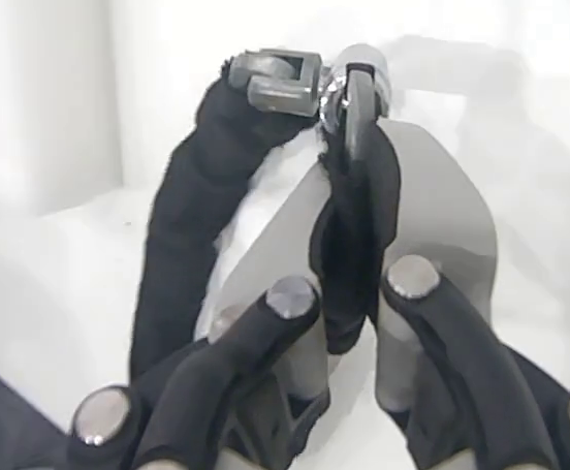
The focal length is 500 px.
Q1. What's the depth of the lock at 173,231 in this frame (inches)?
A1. Approximately 9.3 inches.

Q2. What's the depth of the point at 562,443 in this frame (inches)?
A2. Approximately 2.7 inches.

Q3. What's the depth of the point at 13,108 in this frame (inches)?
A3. Approximately 8.4 inches.

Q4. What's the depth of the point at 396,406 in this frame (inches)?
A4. Approximately 3.9 inches.

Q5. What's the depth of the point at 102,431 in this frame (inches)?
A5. Approximately 3.0 inches.

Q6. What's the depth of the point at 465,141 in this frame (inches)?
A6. Approximately 6.7 inches.

